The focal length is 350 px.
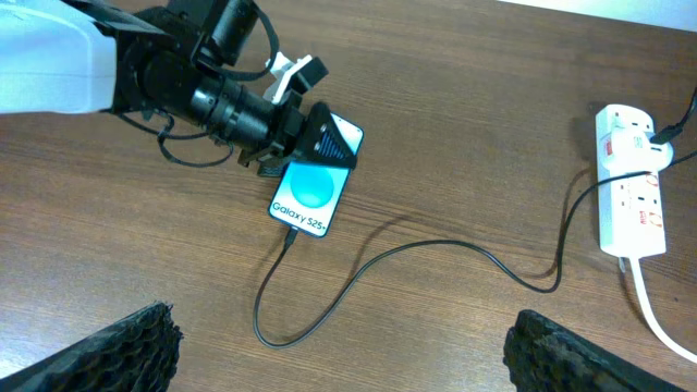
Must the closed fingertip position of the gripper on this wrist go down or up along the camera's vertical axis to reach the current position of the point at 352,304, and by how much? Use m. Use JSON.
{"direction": "down", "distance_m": 0.090}

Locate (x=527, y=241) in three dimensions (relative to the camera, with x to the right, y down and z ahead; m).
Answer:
(0.225, 0.057, 0.434)

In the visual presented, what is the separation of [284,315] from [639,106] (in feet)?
1.885

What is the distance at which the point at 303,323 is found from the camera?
39.6cm

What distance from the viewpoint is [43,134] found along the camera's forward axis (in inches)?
18.76

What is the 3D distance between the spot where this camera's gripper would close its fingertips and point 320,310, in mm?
323

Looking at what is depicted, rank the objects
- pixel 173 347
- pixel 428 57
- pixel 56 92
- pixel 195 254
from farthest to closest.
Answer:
pixel 428 57, pixel 195 254, pixel 56 92, pixel 173 347

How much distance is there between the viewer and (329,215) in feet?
1.382

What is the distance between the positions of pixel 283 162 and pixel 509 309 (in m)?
0.304

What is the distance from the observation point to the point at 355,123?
1.611 ft

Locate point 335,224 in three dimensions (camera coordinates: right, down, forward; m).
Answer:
(-0.012, 0.037, 0.438)

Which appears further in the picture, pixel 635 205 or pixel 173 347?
pixel 635 205

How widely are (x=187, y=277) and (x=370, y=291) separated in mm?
214

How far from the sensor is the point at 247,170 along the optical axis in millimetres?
462

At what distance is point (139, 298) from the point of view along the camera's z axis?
40.3 cm

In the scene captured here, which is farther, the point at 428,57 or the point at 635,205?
the point at 428,57

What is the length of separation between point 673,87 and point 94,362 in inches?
28.72

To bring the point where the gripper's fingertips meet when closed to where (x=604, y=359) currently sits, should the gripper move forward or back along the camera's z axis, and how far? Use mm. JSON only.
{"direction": "back", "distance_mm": 30}

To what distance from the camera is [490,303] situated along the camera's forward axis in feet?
1.337

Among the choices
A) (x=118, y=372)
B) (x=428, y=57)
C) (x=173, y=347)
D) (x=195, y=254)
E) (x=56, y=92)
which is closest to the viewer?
(x=118, y=372)

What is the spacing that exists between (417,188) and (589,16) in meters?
0.431

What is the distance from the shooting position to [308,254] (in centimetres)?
42.4

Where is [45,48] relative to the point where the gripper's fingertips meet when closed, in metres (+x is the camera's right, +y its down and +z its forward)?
(-0.163, -0.114, 0.095)

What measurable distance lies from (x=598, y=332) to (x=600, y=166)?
21.2cm

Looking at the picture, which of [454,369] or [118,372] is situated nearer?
[118,372]

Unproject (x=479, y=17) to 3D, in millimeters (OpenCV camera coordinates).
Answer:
(216, -285, 565)

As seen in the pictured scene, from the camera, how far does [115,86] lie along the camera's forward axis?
23.7 cm
